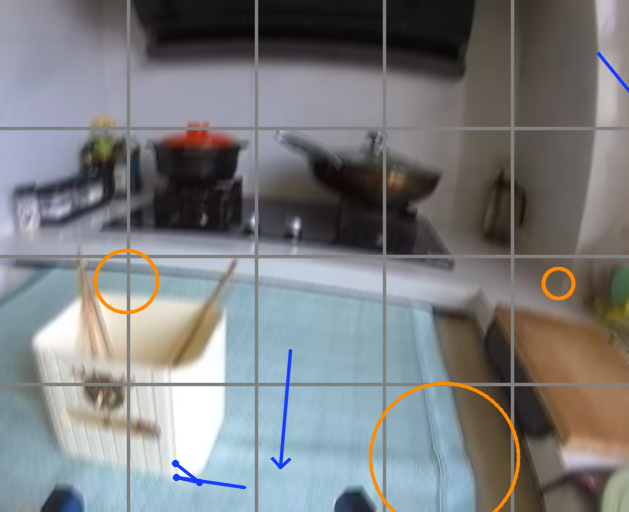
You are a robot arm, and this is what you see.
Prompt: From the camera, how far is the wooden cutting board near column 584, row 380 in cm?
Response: 48.1 centimetres

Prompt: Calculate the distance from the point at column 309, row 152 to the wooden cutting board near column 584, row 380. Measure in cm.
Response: 59.3 centimetres

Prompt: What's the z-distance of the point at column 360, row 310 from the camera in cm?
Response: 75.5 centimetres

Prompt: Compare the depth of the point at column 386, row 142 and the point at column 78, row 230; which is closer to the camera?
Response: the point at column 78, row 230

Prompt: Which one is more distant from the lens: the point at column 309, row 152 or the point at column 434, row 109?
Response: the point at column 434, row 109

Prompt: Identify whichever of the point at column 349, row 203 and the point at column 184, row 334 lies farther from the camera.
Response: the point at column 349, row 203

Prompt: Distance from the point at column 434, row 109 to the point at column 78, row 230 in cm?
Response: 102.0 centimetres

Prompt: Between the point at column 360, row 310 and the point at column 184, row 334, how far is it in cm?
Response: 38.2 centimetres

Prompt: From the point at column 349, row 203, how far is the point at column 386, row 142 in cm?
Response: 37.6 centimetres

